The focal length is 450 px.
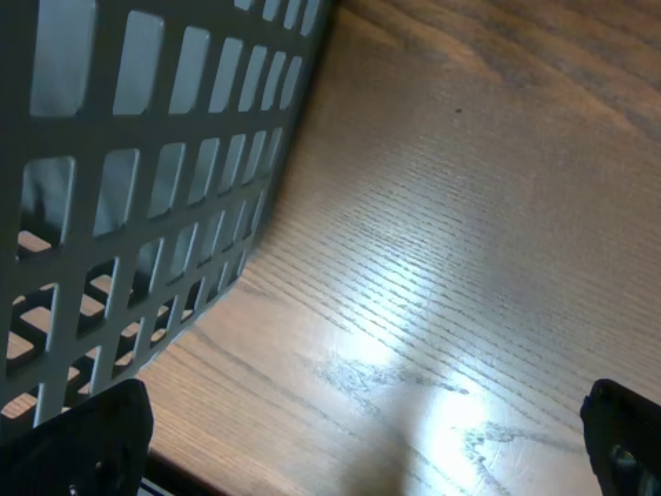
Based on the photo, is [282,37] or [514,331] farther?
[514,331]

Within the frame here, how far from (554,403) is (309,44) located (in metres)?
0.25

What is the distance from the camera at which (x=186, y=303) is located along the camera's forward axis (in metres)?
0.22

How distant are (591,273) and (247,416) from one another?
0.27 meters

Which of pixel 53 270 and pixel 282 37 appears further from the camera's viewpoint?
pixel 282 37

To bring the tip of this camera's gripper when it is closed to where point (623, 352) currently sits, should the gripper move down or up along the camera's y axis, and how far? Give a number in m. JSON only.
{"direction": "down", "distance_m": 0.027}

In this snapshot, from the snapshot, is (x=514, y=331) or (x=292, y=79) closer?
(x=292, y=79)

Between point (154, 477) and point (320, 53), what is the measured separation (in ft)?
1.27

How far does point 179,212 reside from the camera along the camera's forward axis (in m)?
0.17

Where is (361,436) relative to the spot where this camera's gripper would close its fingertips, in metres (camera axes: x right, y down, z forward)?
(0.017, 0.104, 0.232)

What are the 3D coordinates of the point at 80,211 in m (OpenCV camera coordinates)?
(-0.064, -0.009, 0.120)

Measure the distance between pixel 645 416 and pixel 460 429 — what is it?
0.25m

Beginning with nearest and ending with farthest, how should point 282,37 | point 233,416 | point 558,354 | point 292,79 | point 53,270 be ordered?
point 53,270
point 282,37
point 292,79
point 558,354
point 233,416

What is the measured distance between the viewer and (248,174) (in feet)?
0.72

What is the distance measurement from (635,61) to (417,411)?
0.24 meters

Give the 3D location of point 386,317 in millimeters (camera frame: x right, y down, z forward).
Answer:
(37, 46, 296)

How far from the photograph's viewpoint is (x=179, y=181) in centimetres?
15.9

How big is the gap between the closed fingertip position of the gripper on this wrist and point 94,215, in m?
0.09

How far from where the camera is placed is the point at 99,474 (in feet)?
0.29

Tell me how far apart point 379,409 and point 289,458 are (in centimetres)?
9.4

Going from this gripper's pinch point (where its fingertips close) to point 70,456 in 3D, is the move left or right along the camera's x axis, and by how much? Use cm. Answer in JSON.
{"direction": "left", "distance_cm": 5.0}

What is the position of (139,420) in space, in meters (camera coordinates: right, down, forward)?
(-0.041, 0.037, 0.098)

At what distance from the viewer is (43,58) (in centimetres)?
30.1

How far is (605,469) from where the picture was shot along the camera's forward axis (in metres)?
0.08

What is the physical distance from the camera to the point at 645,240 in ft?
0.75

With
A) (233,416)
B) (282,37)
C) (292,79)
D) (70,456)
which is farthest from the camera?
(233,416)

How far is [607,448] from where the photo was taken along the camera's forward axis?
80 millimetres
